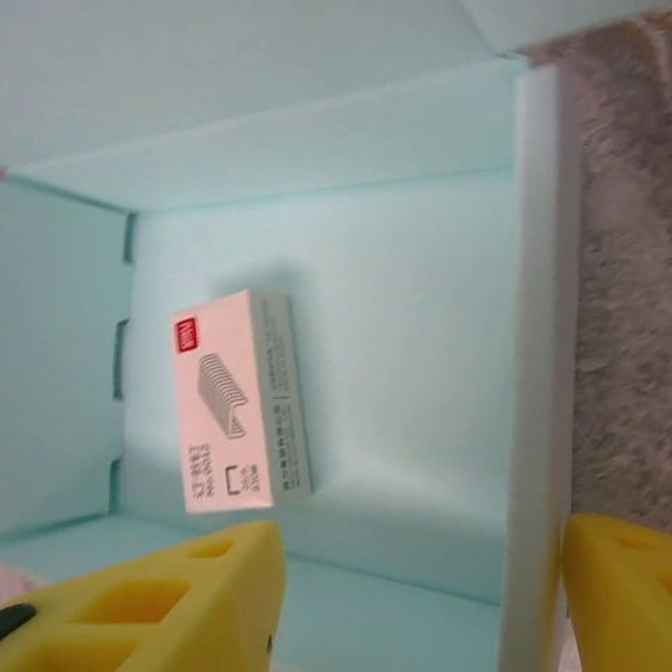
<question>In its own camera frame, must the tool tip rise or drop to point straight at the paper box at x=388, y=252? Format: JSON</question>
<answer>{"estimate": "up"}</answer>
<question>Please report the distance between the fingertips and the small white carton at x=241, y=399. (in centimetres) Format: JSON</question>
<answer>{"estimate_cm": 7}</answer>
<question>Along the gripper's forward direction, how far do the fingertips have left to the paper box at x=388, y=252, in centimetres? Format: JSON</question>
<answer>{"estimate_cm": 6}</answer>
